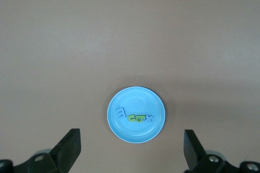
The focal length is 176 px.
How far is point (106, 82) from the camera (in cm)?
61.7
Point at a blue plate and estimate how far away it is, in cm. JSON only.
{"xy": [132, 134], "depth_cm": 62.4}
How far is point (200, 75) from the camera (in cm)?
61.6
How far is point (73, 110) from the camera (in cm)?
62.5
